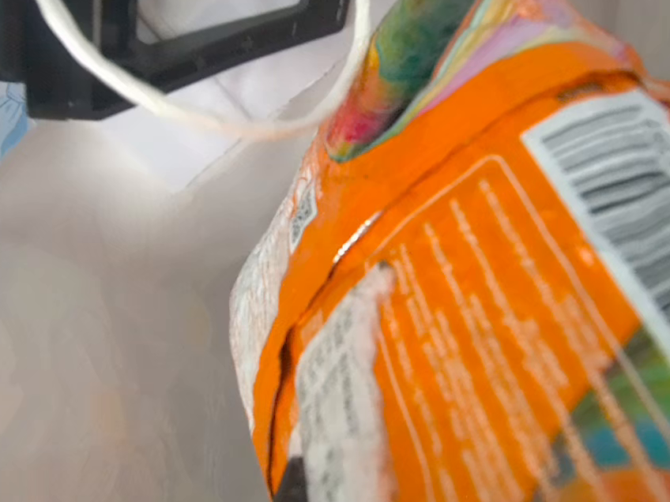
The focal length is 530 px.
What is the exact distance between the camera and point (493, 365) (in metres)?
0.064

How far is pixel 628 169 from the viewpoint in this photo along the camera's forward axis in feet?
0.210

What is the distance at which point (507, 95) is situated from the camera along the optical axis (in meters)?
0.076

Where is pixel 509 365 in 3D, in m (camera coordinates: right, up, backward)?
(0.020, -0.012, -0.063)

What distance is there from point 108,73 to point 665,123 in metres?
0.100

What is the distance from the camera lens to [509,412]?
61 mm

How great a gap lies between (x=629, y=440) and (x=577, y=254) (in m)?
0.019

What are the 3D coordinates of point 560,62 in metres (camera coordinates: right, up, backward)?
(0.032, 0.025, -0.073)

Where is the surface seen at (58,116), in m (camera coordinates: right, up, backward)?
(-0.066, 0.031, -0.125)

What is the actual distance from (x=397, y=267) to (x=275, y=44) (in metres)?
0.095

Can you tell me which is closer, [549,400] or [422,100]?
[549,400]

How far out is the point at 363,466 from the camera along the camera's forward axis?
70 mm

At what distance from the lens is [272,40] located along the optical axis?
146 mm

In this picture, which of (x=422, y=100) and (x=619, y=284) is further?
(x=422, y=100)

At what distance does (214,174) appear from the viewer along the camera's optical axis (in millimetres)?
179

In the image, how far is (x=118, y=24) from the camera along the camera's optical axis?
12.3 centimetres

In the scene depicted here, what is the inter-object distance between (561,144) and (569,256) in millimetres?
15

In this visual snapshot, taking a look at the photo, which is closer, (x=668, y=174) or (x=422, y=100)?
(x=668, y=174)

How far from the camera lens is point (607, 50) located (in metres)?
0.072

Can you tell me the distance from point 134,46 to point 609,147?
112 mm
